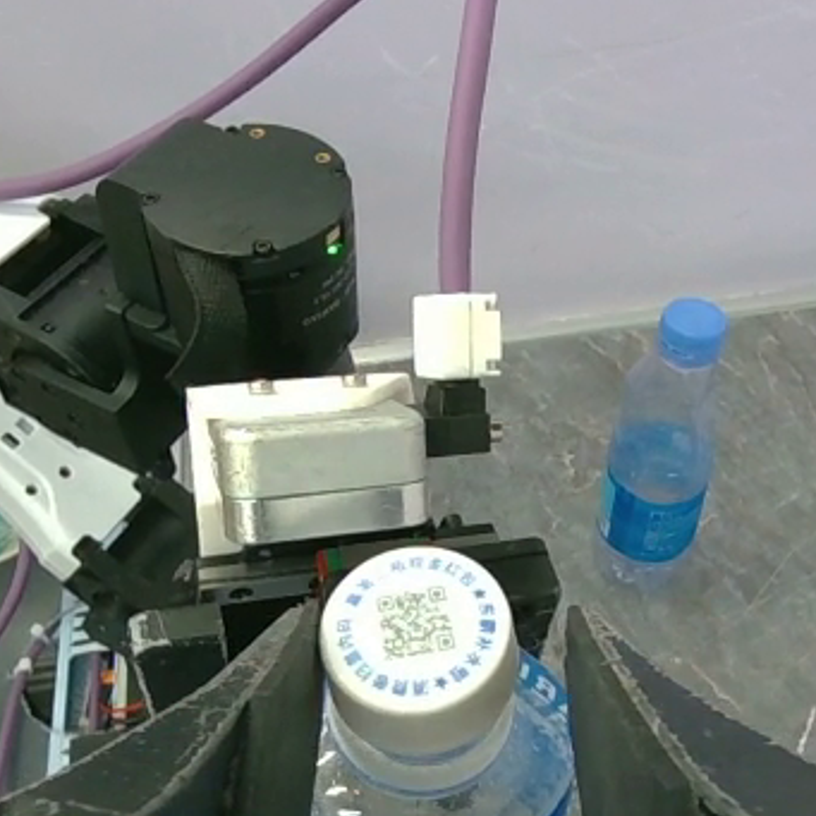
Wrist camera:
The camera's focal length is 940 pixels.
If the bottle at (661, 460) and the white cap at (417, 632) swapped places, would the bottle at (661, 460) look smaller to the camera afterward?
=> no
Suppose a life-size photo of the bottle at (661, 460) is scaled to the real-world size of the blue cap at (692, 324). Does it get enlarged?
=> no
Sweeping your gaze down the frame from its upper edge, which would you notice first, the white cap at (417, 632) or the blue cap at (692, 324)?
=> the blue cap
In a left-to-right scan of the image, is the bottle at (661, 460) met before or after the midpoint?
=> after
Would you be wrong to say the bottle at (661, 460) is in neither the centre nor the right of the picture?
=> yes
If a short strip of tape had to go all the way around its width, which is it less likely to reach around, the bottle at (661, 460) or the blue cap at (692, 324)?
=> the bottle
